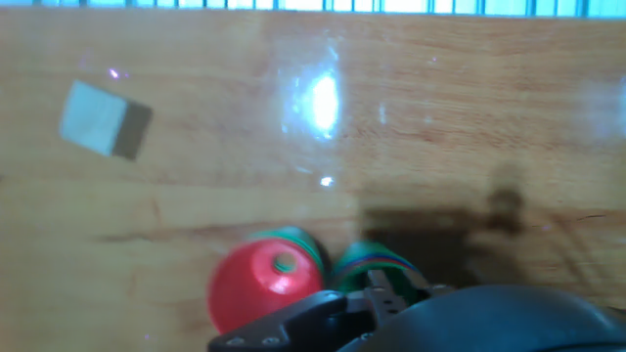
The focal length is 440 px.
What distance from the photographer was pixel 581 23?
393mm

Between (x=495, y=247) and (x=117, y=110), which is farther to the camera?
(x=495, y=247)

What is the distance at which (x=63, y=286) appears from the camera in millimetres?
426

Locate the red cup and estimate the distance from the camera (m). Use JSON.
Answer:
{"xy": [264, 287], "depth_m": 0.379}

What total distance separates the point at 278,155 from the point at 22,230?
0.26m

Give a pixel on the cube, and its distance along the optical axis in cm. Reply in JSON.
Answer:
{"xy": [103, 119], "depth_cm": 36.3}

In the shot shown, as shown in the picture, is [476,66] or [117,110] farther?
[476,66]

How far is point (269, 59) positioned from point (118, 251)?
0.757 feet

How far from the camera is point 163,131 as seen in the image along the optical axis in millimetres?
414

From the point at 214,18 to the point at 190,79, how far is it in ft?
0.20

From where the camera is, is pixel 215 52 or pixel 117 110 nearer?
pixel 117 110

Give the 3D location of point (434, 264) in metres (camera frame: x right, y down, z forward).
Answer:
(0.107, 0.081, 0.412)

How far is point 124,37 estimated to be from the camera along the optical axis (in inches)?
16.17

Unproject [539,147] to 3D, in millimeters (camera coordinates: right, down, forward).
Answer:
(199, -28, 401)

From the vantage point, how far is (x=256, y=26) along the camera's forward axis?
40.5cm

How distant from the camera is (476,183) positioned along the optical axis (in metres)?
0.41

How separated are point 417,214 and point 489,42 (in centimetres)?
16.7

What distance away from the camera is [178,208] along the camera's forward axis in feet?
1.37

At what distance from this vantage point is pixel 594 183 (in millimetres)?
401
